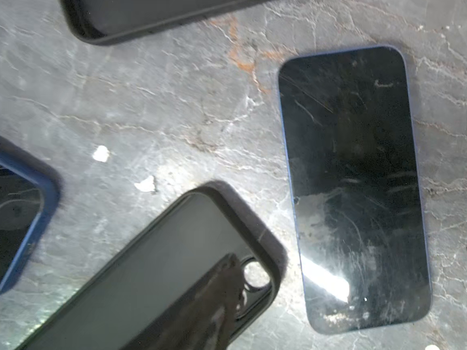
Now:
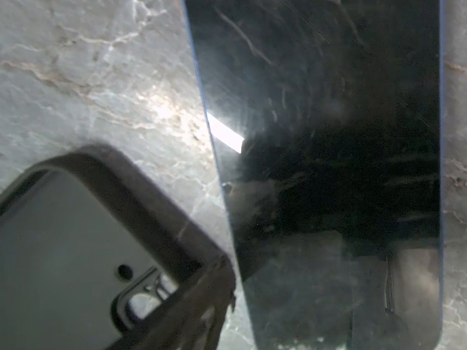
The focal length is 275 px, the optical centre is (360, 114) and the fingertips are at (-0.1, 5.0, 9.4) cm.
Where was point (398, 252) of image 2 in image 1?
[398, 238]
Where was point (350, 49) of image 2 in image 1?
[364, 117]
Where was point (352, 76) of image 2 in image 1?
[366, 131]
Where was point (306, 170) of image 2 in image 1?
[341, 186]
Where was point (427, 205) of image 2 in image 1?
[413, 204]
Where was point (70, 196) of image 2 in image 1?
[203, 210]
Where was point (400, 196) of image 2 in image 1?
[396, 199]
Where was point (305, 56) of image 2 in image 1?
[340, 122]
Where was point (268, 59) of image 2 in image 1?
[321, 125]
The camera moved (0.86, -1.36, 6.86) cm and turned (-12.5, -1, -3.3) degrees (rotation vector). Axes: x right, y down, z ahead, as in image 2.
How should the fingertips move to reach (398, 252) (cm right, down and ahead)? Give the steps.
Same point in image 1: (398, 238)
Lens distortion: small
Corrected for the turn = (398, 238) rotated by (12.5, 1, 3.3) degrees = (395, 173)
Shift in y = 173 - 252 = -79 px
Pixels from centre = 173 - 114 = 59 px
Depth = (focal length × move down - pixels from centre × move ahead) / shift = (275 × (-1.36) - 59 × 6.86) / (-79) = (-374 - 404.74) / (-79) = -778.74 / (-79) = 9.9 cm
Right of the camera ≈ 1.4 cm
Down from the camera ≈ 4.7 cm
Offset = (right, down, depth) - fingertips = (1.4, 4.7, 9.9) - (-0.1, 5.0, 9.4) = (1.5, -0.3, 0.5) cm
Between the fingers? maybe
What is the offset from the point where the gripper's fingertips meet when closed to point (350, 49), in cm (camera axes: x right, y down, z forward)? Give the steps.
Same point in image 1: (364, 117)
Lens distortion: small
Corrected for the turn = (364, 117) rotated by (12.5, 1, 3.3) degrees = (371, 57)
Shift in x = 371 - 350 = 21 px
Pixels from centre = 371 - 360 = 11 px
Depth = (focal length × move right - pixels from centre × move ahead) / shift = (275 × 0.86 - 11 × 6.86) / 21 = (236.5 - 75.46) / 21 = 161.04 / 21 = 7.7 cm
Right of the camera = (x - centre x) × depth / focal length = (350 - 360) × 7.7 / 275 = -0.3 cm
Down from the camera = (y - centre y) × depth / focal length = (49 - 114) × 7.7 / 275 = -1.8 cm
Offset = (right, down, depth) - fingertips = (-0.3, -1.8, 7.7) - (-0.1, 5.0, 9.4) = (-0.2, -6.8, -1.7) cm
Between the fingers? no
